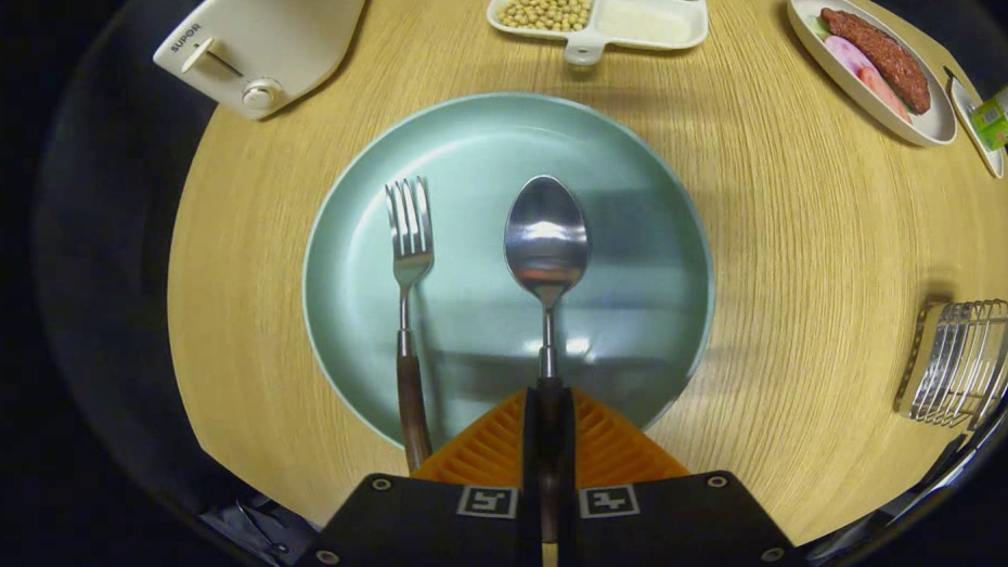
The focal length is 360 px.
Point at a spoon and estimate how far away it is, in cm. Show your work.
Location: (544, 232)
Opposite edges: (518, 283), (583, 272)
Size in the image = sqrt((583 - 518)^2 + (283 - 272)^2) = 66 px
Actual size ≈ 3.1 cm
Depth = focal length * actual size / size in the image = 360 * 3.1 / 66 = 16.9 cm
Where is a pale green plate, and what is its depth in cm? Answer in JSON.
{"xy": [491, 140], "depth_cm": 19.0}
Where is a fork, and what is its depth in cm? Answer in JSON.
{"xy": [409, 210], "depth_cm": 18.7}
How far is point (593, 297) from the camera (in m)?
0.171
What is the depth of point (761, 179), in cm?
17.9
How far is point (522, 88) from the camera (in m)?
0.211
